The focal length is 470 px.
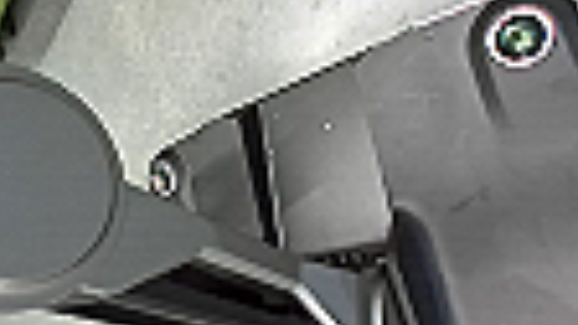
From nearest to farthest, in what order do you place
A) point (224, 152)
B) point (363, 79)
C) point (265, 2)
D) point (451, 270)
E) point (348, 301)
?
point (348, 301)
point (451, 270)
point (363, 79)
point (224, 152)
point (265, 2)

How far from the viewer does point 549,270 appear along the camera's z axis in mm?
432

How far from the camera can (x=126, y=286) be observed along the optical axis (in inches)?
10.45

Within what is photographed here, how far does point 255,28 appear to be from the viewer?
36.84 inches

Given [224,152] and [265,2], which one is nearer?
[224,152]

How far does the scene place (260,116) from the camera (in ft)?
2.27

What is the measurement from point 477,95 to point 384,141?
4.25 inches

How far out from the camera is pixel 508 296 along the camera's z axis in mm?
452

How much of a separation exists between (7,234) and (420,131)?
0.39 meters

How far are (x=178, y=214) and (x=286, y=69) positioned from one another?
2.108 ft

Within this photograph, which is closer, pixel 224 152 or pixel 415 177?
pixel 415 177

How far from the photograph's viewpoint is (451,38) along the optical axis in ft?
1.55

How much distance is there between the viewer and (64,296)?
0.788 ft

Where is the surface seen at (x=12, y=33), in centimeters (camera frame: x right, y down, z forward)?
(-91.7, -43.0, 151.7)

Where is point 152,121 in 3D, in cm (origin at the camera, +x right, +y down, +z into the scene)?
(-34.5, -10.5, 116.6)

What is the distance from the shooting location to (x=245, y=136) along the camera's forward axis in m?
0.67

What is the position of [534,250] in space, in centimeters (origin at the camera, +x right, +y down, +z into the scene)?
(22.7, 8.1, 43.9)

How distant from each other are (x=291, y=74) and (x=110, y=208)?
67.6 centimetres

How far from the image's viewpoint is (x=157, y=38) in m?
1.11

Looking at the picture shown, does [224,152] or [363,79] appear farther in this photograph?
[224,152]

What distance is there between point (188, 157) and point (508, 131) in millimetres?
460

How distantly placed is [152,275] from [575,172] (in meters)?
0.37

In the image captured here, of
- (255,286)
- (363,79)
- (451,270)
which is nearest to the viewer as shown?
(255,286)
